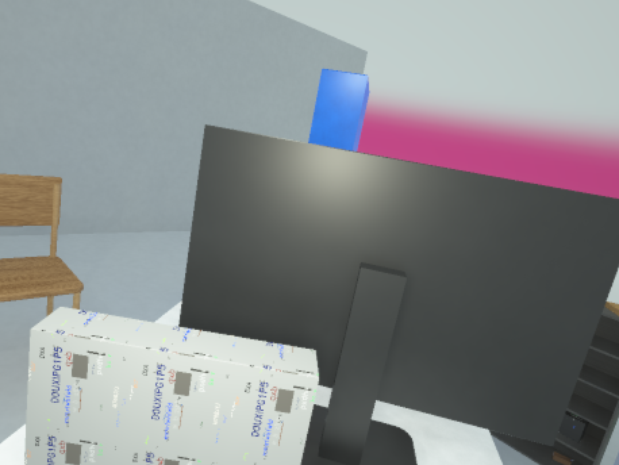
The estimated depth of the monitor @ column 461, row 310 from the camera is 21.4 inches.
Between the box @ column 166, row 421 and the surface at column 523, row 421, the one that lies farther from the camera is the surface at column 523, row 421.
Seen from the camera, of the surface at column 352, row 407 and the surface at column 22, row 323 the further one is the surface at column 22, row 323.
